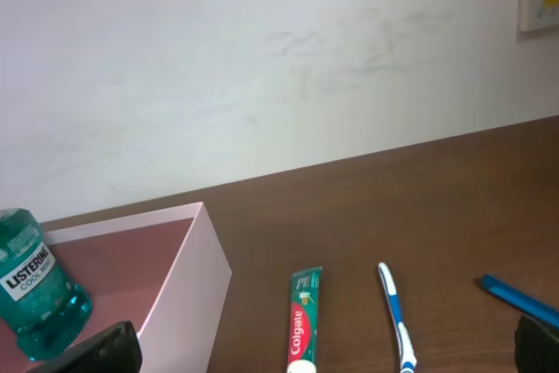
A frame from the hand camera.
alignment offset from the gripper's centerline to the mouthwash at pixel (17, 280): 0.260m left, then 0.121m down.
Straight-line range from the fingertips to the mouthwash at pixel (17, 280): 0.343m.
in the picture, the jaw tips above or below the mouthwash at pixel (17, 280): Below.
